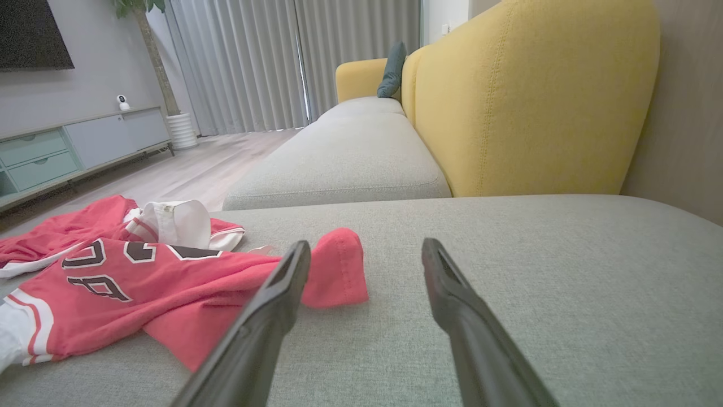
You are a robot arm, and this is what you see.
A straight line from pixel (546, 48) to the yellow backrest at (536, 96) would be 71 mm long.
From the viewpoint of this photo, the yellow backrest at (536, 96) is 464 mm away.
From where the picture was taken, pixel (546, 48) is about 433 mm away.
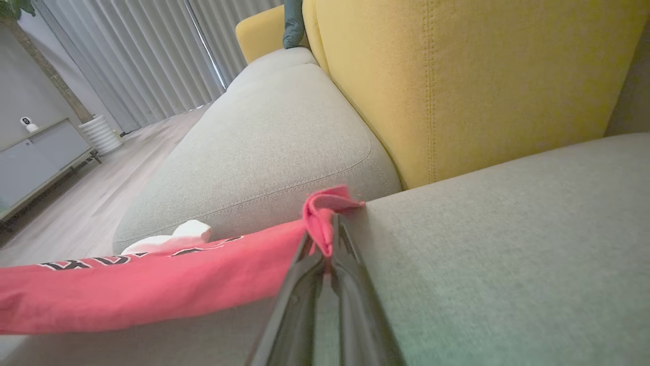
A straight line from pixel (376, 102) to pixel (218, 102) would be 833 mm long.
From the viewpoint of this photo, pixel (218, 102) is 1057 mm away.
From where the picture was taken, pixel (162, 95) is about 3189 mm away.
